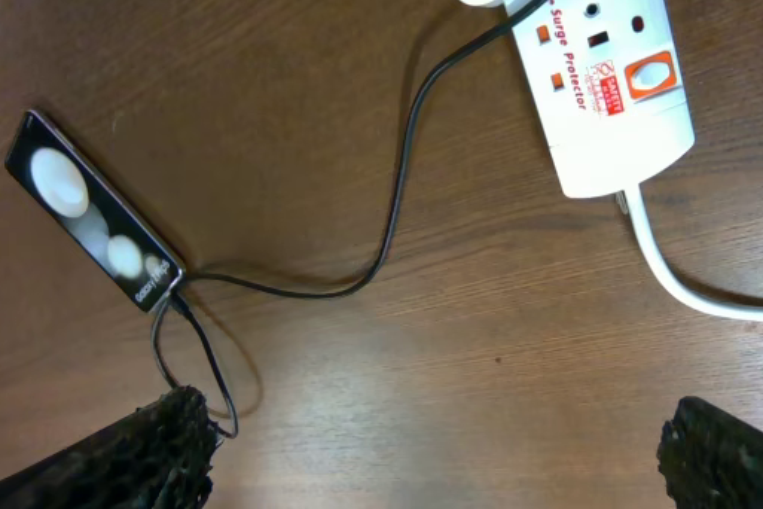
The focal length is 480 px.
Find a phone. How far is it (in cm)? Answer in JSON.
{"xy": [46, 164], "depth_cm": 37.2}
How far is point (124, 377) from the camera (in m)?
0.462
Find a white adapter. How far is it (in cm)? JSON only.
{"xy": [594, 39], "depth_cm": 21.6}
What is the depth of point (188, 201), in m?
0.355
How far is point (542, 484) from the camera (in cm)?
36.0
